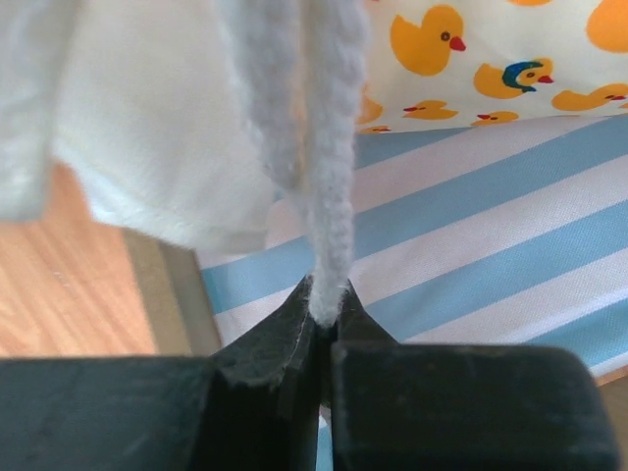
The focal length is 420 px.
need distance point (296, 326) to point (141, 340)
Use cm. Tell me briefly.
Estimated: 21.0 centimetres.
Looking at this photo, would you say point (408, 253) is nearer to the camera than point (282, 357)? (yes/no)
no
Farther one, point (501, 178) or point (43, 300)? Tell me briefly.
That would be point (43, 300).
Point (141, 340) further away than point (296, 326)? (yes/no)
yes
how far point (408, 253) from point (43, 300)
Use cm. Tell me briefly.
I'd say 23.6 centimetres.
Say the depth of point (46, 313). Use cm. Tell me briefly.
Estimated at 27.9 centimetres.
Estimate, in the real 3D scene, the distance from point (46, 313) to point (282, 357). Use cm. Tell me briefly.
They're about 26.0 centimetres apart.
